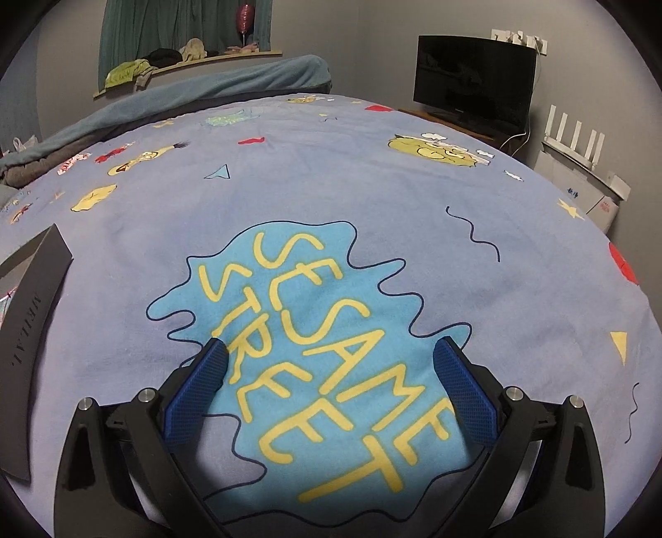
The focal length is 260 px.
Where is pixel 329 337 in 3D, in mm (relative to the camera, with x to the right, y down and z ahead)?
(1, 26, 99)

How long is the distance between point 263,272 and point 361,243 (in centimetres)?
5.6

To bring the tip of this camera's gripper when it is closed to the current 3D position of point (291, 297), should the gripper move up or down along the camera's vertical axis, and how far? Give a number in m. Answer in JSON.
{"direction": "up", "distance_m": 0.025}

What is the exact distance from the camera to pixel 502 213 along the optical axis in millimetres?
177

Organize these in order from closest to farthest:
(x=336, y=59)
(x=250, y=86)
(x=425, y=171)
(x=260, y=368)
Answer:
(x=260, y=368), (x=425, y=171), (x=250, y=86), (x=336, y=59)

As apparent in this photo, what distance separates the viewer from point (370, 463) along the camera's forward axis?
6.5 centimetres

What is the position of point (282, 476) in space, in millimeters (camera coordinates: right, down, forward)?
(-14, 65, 60)

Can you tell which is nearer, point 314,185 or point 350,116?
point 314,185

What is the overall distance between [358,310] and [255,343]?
4.5 cm

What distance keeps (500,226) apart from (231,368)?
20.1 centimetres

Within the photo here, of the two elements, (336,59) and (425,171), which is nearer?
(425,171)

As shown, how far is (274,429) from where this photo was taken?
0.072 m

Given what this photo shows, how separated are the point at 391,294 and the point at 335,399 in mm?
56

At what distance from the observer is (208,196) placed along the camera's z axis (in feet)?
0.605

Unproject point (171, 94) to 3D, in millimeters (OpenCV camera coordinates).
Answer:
(-617, -700, 682)

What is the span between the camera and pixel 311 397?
0.081 metres

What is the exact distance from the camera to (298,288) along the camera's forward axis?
11.6 centimetres

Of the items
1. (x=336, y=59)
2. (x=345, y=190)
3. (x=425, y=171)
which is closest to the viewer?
(x=345, y=190)

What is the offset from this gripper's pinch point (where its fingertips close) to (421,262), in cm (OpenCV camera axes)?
(5.0, -4.1, 0.2)

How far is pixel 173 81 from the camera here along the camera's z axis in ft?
4.302

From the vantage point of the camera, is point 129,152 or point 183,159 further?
point 129,152

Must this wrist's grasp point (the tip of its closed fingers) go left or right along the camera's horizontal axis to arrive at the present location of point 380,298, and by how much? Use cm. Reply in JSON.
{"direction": "right", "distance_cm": 2.3}

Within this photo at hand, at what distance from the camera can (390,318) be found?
106 mm

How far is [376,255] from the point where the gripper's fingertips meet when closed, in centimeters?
5.2

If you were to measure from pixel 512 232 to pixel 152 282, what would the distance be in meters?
0.247

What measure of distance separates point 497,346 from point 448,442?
5.2cm

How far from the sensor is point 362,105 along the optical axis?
1.799 feet
